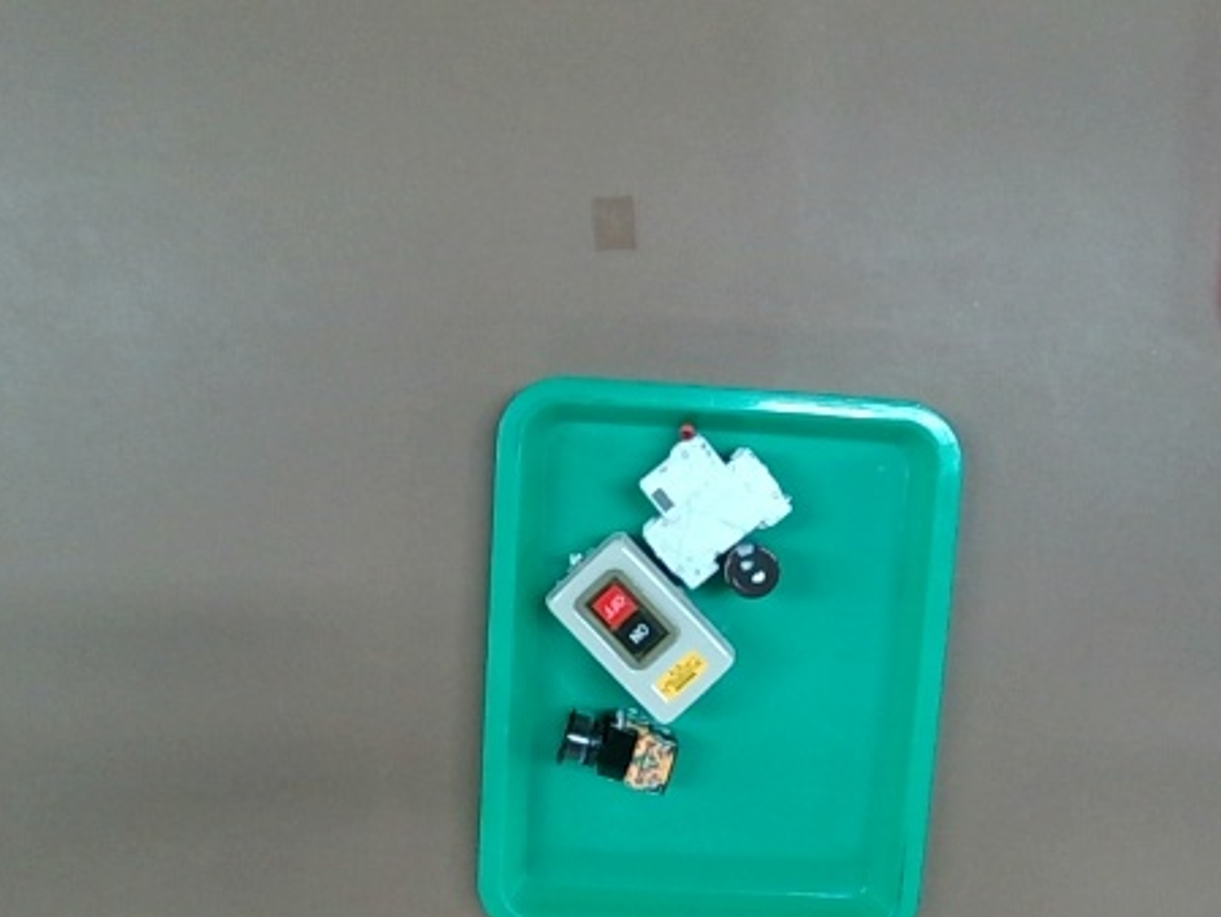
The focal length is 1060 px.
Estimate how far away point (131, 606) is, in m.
0.609
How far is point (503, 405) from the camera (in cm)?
60.3
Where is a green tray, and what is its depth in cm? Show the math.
Location: (785, 836)
Opposite edges: (489, 655), (941, 684)
Apparent size = sqrt((941 - 489)**2 + (684 - 655)**2) = 453 px
Actual size ~ 26.2 cm
Distance from the camera = focal length * actual size / apparent size = 1060 * 26.2 / 453 = 61.3 cm
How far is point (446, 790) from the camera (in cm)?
63.4
